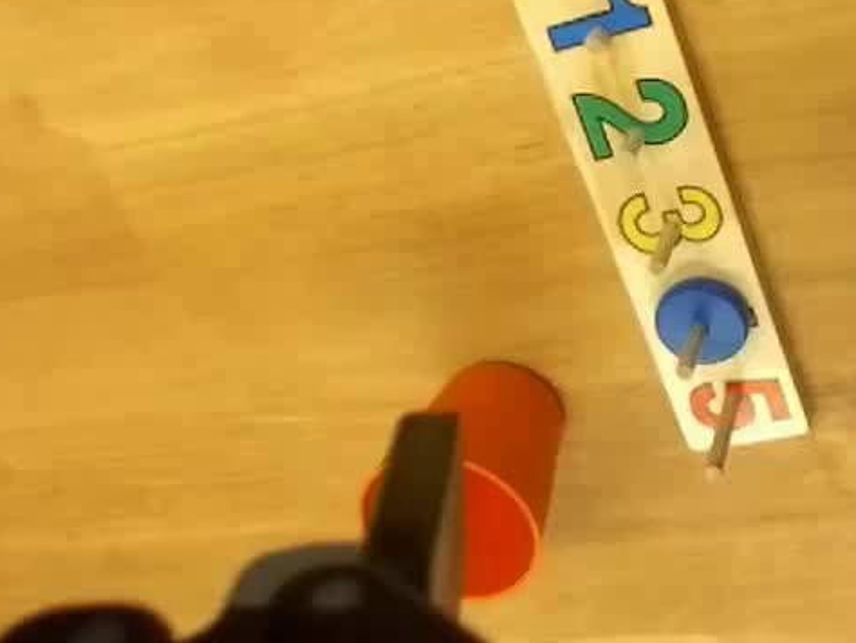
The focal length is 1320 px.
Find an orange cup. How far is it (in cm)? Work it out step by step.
Pixel: (502, 403)
Edges: (485, 362), (527, 573)
Size in the image = √((527 - 485)² + (573 - 362)²) = 215 px
True size ≈ 9.3 cm
Distance = focal length × true size / size in the image = 1320 × 9.3 / 215 = 57.1 cm
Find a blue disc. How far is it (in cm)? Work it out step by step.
Pixel: (703, 298)
Edges: (658, 302), (746, 334)
Size in the image = √((746 - 658)² + (334 - 302)²) = 94 px
True size ≈ 3.7 cm
Distance = focal length × true size / size in the image = 1320 × 3.7 / 94 = 52.0 cm
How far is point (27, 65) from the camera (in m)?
0.56
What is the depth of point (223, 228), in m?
0.58
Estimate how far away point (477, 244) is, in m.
0.56
